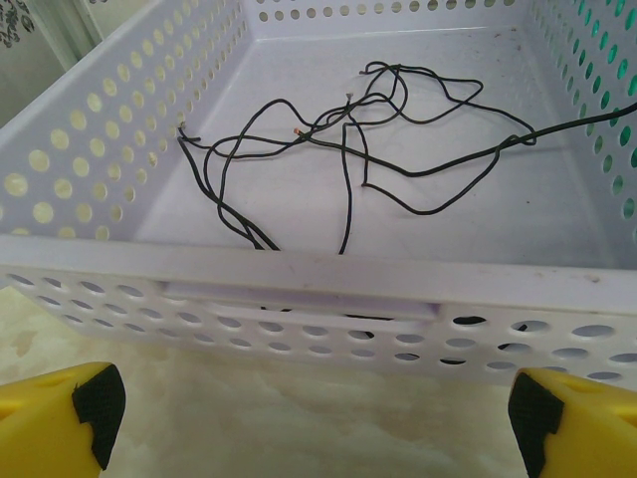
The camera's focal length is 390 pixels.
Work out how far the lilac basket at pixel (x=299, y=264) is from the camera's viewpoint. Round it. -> That's 9 cm.
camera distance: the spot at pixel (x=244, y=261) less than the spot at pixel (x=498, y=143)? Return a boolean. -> true
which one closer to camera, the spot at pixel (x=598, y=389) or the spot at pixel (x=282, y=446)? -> The spot at pixel (x=598, y=389) sits closer.
